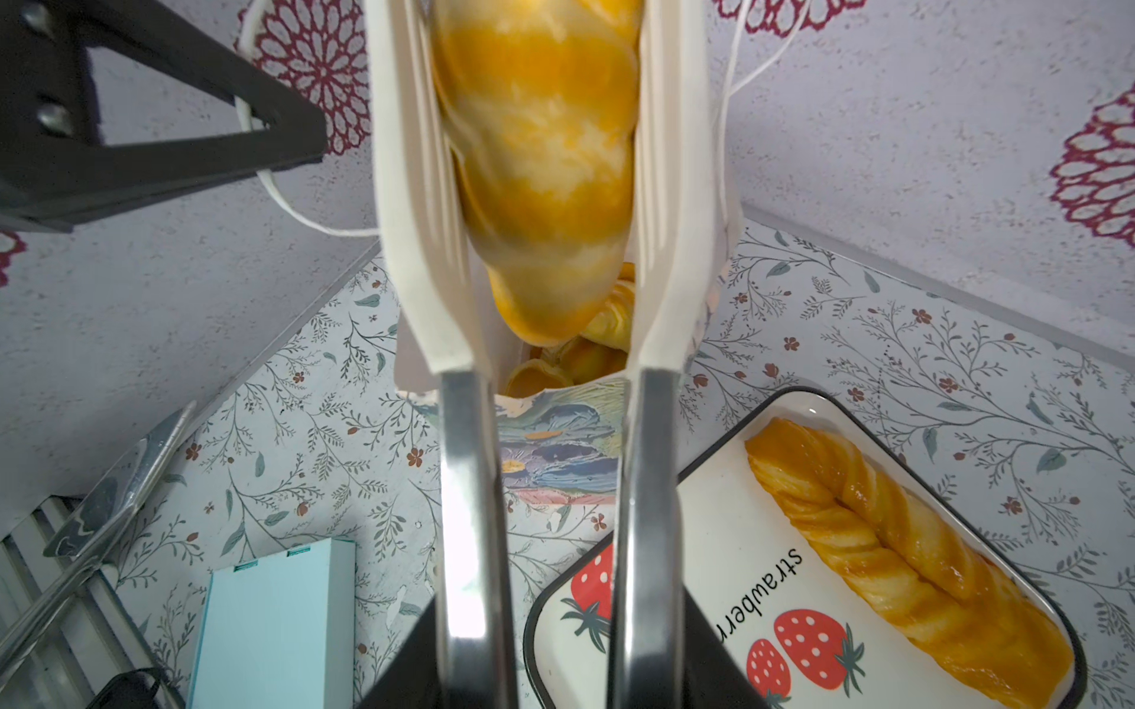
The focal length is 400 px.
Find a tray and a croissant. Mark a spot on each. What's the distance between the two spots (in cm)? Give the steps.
Tray: pixel (746, 547), depth: about 34.3 cm
Croissant: pixel (947, 599), depth: about 29.1 cm
Offset across the image: about 12.4 cm
Depth offset = 34.3 - 29.1 = 5.2 cm
Distance = sqrt(offset across the image^2 + depth offset^2) = sqrt(12.4^2 + 5.2^2) = 13.4 cm
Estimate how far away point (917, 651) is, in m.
0.302
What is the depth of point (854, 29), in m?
0.366
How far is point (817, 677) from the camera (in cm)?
30.1
